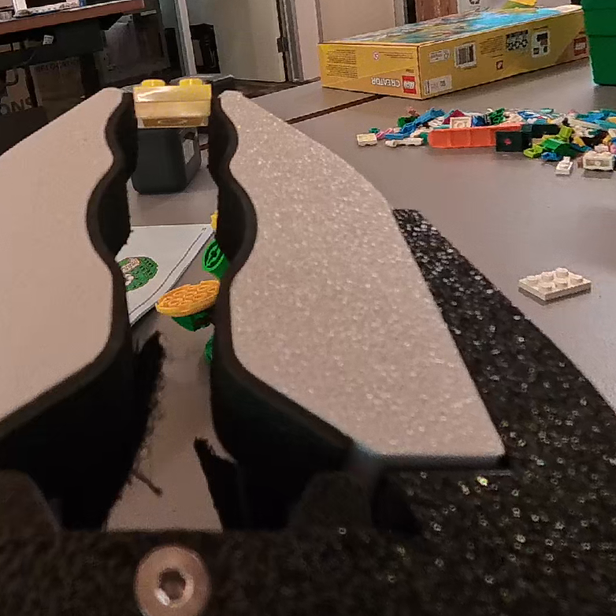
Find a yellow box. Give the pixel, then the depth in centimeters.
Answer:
(454, 49), 70.1 centimeters

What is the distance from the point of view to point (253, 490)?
227 mm

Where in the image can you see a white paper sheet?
(167, 257)

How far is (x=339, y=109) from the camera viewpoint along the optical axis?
708 mm

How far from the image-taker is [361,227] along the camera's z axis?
0.095 meters

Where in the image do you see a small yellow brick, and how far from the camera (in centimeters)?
(171, 101), 12.2 centimeters

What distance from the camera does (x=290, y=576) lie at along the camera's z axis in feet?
0.190

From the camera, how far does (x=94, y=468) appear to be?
235 mm

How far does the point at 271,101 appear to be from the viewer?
2.598 ft

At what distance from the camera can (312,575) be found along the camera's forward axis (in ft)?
0.192
